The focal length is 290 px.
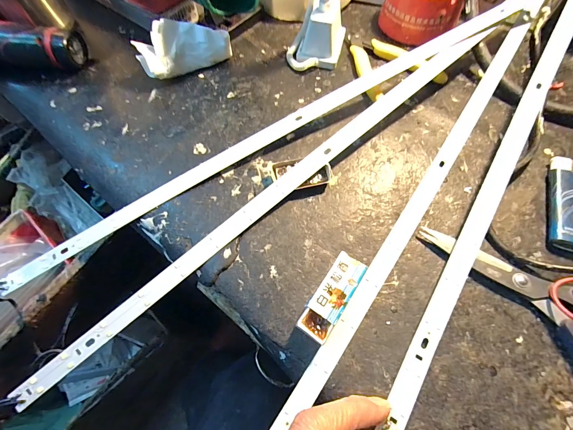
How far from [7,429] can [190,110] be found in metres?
0.888

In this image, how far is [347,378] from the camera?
19.0cm

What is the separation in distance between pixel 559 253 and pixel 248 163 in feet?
0.841

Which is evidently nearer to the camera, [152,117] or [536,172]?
[536,172]

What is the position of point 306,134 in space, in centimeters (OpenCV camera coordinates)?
(1.9, -7.6, 27.3)

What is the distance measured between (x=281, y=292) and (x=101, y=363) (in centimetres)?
73.9

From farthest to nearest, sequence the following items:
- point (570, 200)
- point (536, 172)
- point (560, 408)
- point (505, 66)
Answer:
1. point (505, 66)
2. point (536, 172)
3. point (570, 200)
4. point (560, 408)

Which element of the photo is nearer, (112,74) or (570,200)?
(570,200)

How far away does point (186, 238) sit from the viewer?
23.5cm

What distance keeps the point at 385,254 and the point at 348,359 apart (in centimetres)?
7.8

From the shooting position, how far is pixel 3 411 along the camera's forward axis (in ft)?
1.204

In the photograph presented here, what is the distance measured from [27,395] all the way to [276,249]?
0.672 feet

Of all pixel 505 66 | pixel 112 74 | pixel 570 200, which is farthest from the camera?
pixel 112 74

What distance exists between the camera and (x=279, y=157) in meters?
0.263

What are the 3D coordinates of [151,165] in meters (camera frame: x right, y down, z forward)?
(-0.124, -0.045, 0.266)

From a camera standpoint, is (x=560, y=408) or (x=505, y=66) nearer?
(x=560, y=408)

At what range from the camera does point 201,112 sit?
11.41 inches

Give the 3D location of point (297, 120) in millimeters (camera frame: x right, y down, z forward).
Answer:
(10, -87, 265)

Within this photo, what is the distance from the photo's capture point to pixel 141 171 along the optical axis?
265 mm

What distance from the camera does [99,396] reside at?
588mm

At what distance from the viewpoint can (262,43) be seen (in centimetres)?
33.7

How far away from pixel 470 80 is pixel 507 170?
5.38 inches

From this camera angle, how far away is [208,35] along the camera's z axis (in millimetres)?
301
